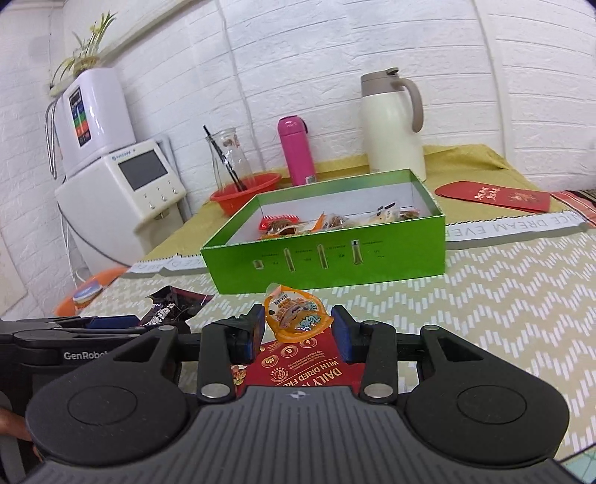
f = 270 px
Q1. depth from camera for the surface at 355,344
No need to be exact. Write numbers in words.
A1. nine centimetres

Q2. how much farther is the surface at 449,139 compared to the surface at 251,382
No need to be exact. Write numbers in words.
A2. thirty-nine centimetres

Q3. So is the surface at 339,223 further from the camera than 20 centimetres, would you say?
A3. yes

Q4. Distance from camera: which is greater, the surface at 121,220 or the surface at 396,158?
A4. the surface at 121,220

Q5. does the camera sit more than 70 centimetres from the surface at 275,264
A5. no

Q6. Estimate how far the surface at 355,344 lies from the surface at 121,220 in the physical scene. No need to be exact. Write numbers in words.
A6. seventy-six centimetres

